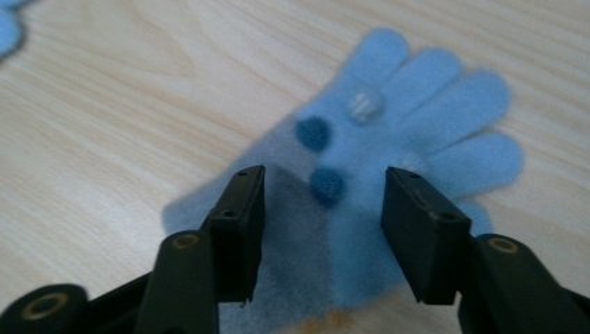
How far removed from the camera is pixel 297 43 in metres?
0.126

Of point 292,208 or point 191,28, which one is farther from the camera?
point 191,28

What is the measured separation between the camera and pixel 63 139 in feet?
0.435

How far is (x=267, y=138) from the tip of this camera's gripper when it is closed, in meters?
0.028

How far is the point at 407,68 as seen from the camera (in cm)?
11.4

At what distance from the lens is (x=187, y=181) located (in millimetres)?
123

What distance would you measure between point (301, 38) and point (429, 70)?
53mm

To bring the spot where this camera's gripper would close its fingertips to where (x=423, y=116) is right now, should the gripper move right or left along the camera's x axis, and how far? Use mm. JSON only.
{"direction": "right", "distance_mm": 38}

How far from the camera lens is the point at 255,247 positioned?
0.261 feet

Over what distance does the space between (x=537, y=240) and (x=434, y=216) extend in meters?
0.070

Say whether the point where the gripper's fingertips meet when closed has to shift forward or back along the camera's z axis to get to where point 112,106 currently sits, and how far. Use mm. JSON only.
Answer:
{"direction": "forward", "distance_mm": 20}

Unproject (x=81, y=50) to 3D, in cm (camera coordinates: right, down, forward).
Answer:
(-9.8, -5.3, 13.8)

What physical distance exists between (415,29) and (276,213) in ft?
0.303

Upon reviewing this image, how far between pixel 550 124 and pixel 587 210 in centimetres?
3.3

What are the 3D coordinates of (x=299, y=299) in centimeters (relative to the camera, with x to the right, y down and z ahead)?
(0.2, 3.8, 8.7)

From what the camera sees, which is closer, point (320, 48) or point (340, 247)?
point (340, 247)

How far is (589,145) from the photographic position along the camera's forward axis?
0.108 meters

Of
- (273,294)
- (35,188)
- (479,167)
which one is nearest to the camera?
(273,294)

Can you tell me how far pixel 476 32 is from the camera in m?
0.118

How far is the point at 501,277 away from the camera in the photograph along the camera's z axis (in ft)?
0.177

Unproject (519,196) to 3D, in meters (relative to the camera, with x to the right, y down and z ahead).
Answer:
(0.081, 0.011, 0.109)

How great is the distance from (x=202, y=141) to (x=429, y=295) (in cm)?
9.8

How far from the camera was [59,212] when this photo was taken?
0.128 meters

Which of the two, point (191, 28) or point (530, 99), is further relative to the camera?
point (191, 28)

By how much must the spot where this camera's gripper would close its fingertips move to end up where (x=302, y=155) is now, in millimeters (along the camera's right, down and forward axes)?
(-6, -10, -18)

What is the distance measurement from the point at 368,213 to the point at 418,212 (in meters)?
0.020

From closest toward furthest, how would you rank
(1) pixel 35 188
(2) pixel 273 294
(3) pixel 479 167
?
(2) pixel 273 294 < (3) pixel 479 167 < (1) pixel 35 188
